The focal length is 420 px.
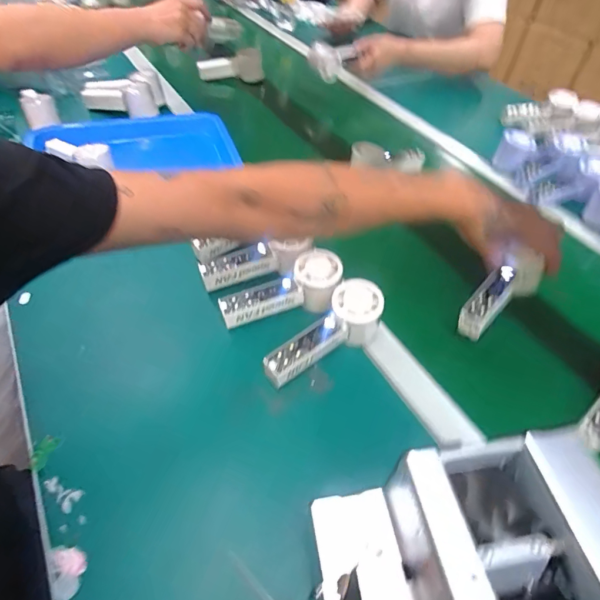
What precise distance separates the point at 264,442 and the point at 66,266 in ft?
1.196

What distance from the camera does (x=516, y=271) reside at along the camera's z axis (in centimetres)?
50.7

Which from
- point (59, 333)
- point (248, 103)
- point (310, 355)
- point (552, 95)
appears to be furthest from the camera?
point (248, 103)

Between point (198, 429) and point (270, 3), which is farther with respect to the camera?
point (270, 3)

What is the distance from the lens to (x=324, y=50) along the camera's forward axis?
971 millimetres

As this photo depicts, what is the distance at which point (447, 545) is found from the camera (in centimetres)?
23.7

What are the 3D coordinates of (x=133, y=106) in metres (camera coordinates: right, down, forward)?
(-0.328, -0.381, 0.836)

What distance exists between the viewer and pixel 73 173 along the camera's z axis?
0.303m

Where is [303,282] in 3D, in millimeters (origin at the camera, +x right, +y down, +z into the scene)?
(4, -20, 487)

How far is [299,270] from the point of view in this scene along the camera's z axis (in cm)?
50.3

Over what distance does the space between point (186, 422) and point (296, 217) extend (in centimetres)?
33.7

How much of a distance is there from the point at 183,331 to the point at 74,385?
0.512 ft

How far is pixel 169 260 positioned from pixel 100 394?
206mm

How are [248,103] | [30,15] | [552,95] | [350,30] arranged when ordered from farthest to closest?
[350,30]
[248,103]
[552,95]
[30,15]

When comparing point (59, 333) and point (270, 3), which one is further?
point (270, 3)

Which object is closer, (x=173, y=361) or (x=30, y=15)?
(x=173, y=361)

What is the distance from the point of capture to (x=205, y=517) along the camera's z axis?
0.519 m

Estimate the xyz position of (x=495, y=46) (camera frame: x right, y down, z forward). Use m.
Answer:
(0.450, -0.584, 0.975)

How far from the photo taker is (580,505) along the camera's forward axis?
250 mm

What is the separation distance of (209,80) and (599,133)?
890mm

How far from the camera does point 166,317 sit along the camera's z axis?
0.615m

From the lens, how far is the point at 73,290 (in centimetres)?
58.8

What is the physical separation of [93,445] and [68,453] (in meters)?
0.028
